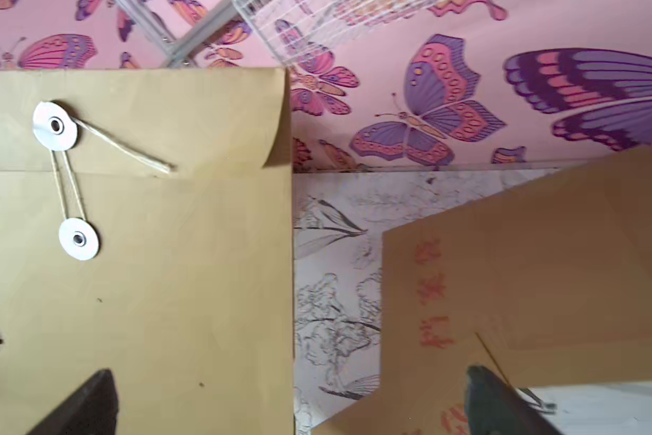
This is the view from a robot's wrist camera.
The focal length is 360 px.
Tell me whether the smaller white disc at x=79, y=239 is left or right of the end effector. Going by the photo, left.
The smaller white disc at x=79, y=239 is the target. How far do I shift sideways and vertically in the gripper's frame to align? Go 12.1 cm to the left and 2.9 cm down.
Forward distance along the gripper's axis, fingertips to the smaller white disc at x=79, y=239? Estimated 10.7 cm.
